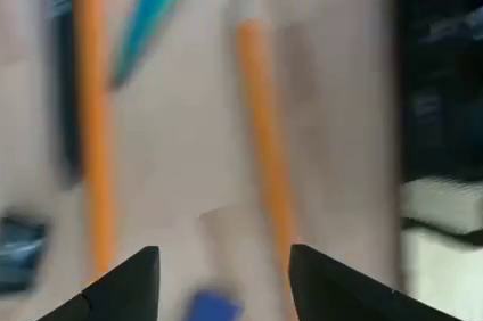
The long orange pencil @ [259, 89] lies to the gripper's right.
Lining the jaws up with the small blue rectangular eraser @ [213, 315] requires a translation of 0.2 inches to the left and 1.8 inches down.
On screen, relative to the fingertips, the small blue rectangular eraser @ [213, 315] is lower.
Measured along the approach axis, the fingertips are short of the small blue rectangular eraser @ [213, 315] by 1.5 inches.
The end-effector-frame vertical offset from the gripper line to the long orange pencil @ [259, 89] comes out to 1.8 inches up.
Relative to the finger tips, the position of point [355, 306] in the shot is lower.
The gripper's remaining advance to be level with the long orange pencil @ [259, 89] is 2.5 inches.
